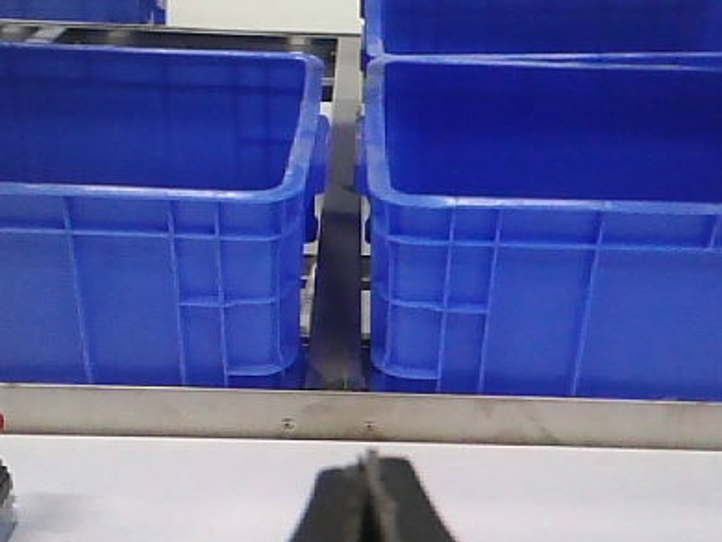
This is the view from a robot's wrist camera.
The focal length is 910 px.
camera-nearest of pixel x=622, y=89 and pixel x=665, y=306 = pixel x=665, y=306
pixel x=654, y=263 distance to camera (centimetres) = 56.9
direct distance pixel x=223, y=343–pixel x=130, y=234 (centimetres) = 9.6
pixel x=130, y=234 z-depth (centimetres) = 56.2
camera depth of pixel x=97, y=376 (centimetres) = 62.0
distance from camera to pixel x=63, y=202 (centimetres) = 55.2
